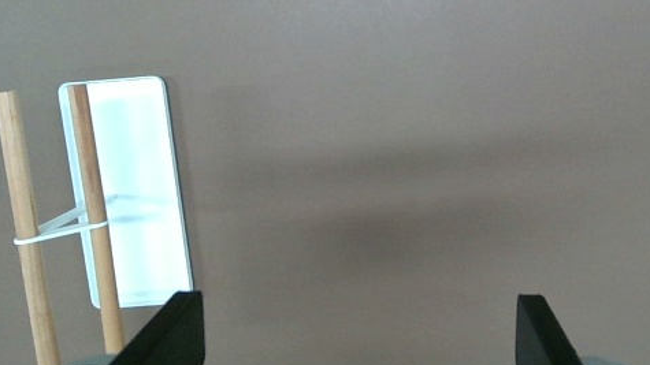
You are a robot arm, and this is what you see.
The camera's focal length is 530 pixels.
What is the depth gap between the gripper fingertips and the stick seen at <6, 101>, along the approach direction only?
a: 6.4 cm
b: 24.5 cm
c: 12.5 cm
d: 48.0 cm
b: 24.5 cm

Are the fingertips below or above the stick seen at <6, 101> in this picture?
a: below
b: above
a: below

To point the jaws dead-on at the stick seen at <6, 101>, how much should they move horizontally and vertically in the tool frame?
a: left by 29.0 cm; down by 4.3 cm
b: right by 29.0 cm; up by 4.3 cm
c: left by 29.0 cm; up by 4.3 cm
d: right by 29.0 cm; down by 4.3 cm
c: left by 29.0 cm; up by 4.3 cm

